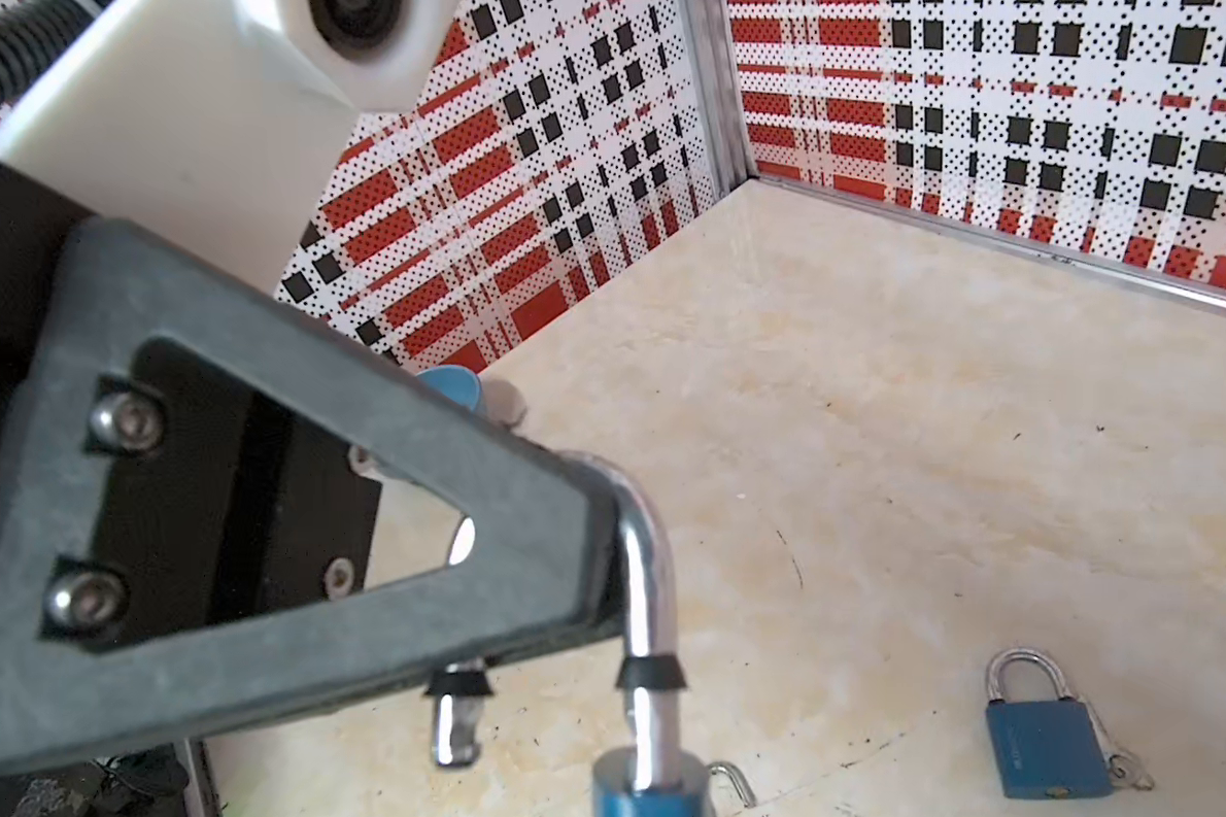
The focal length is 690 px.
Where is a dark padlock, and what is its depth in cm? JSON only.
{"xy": [1050, 753], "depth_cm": 32.0}
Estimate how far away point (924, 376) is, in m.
0.517
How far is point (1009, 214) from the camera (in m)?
0.629
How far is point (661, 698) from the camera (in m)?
0.076
